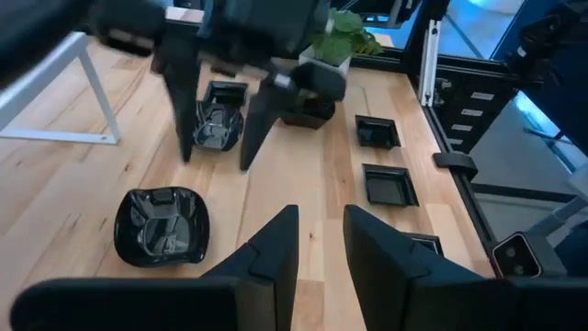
tool tip to the plant pot @ 315,113 = 333 millimetres
